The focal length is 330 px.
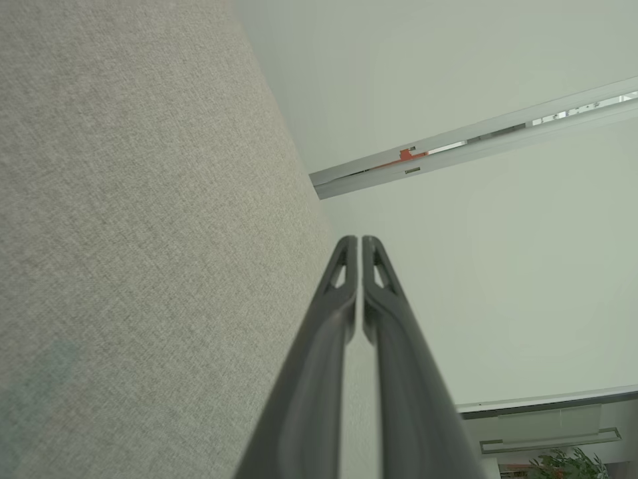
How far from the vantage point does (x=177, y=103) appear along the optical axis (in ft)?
0.752

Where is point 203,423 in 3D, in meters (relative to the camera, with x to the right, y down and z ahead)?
(-0.066, 0.106, 0.194)

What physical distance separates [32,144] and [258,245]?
157mm

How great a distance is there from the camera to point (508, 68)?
566 mm

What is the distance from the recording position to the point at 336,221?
82.5cm

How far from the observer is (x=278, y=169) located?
0.343 m

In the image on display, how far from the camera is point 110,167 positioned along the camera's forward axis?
0.176 metres

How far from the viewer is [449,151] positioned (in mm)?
677

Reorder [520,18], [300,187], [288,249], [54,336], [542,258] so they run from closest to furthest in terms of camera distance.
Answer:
[54,336] < [288,249] < [300,187] < [520,18] < [542,258]

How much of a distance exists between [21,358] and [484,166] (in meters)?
0.753

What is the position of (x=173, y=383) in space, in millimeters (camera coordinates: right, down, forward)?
(-78, 78, 184)

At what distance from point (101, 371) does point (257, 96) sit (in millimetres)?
284

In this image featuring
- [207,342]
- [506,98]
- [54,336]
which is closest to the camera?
[54,336]

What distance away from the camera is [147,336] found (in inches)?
6.91

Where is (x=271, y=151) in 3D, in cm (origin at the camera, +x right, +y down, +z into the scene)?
(-4.8, -9.2, 34.0)

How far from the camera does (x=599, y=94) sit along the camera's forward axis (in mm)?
543

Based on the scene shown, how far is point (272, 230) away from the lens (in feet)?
0.992

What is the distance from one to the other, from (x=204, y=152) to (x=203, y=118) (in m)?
0.029

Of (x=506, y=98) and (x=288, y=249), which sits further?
(x=506, y=98)

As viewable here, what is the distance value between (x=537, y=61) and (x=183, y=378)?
725mm

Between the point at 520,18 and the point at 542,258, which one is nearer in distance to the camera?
the point at 520,18

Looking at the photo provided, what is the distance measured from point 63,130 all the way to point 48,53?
39 millimetres

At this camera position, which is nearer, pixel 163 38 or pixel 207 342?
pixel 207 342
